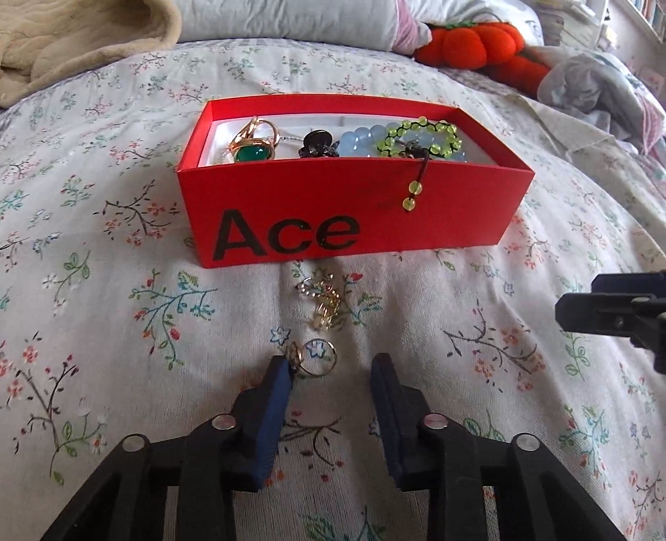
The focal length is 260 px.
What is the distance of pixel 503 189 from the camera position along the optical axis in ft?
0.470

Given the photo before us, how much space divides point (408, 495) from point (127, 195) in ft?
0.737

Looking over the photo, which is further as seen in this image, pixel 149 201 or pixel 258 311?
pixel 149 201

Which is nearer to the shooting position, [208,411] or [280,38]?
[208,411]

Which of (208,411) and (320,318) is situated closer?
(208,411)

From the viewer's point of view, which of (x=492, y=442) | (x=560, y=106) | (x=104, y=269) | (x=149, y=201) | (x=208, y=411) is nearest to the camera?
(x=492, y=442)

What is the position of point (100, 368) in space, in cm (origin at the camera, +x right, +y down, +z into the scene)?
(-10.2, 3.9, 10.1)

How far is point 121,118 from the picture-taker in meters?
0.270

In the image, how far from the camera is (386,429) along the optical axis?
8.3 cm

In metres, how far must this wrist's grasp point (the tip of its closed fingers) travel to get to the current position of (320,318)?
0.020

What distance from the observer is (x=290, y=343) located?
0.129 metres

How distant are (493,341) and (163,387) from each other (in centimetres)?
14.9

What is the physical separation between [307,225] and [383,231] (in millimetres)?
39

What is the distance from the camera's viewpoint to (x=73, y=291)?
11.9 centimetres

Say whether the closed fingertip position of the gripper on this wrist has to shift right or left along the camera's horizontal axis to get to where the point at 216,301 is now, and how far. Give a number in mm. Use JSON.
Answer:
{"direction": "left", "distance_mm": 55}

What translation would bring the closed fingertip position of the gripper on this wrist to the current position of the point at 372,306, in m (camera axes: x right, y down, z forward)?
(0.018, -0.023, 0.011)

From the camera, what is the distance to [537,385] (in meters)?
0.115

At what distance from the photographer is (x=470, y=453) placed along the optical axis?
61 mm

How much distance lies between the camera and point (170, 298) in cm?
13.0

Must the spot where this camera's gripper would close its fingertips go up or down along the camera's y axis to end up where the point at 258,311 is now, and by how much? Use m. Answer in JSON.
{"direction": "up", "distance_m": 0.021}

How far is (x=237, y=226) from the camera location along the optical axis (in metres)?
0.132

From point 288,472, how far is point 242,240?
0.103 metres

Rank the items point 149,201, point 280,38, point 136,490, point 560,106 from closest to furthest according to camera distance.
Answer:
point 136,490, point 149,201, point 560,106, point 280,38

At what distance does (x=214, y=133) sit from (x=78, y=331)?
132 mm

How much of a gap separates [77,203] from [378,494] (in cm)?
24.9

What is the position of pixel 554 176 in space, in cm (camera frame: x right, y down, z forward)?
(27.7, -13.1, 29.6)

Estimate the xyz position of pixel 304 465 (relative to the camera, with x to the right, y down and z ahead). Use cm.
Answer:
(-1.0, 6.5, 9.4)
